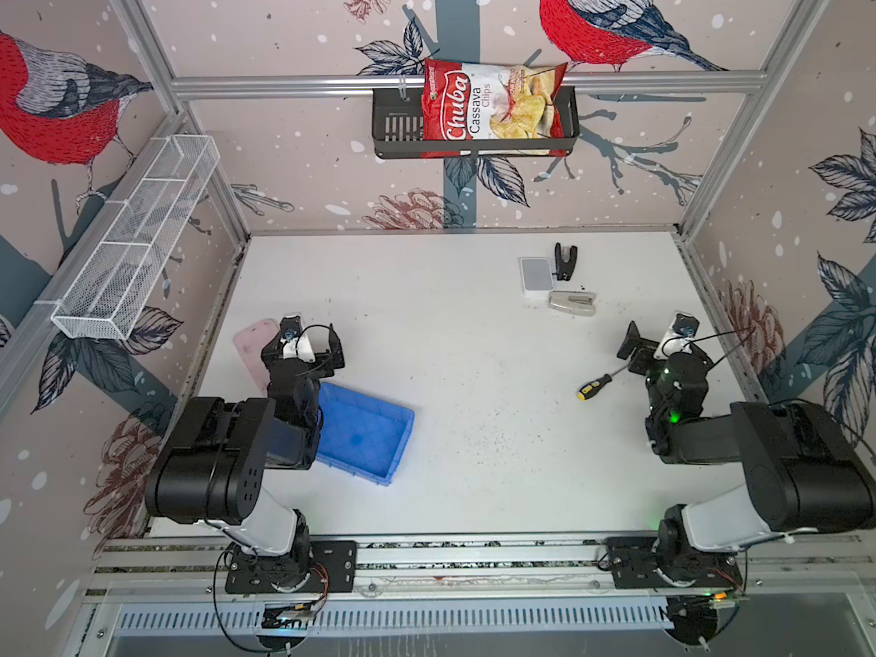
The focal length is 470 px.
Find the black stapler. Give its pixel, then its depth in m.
(564, 268), 1.134 m
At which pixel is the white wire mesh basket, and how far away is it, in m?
(139, 228), 0.808 m
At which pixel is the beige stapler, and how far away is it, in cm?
(578, 302), 106.2 cm
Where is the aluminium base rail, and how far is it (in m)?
(471, 585), 0.735 m
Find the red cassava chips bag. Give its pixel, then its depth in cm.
(463, 100), 89.2 cm
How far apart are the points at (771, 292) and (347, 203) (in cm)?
100.2
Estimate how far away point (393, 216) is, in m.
1.242
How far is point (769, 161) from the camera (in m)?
0.984
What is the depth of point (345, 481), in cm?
83.8
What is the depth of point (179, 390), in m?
1.002
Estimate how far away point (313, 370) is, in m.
0.816
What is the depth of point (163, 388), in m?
0.947
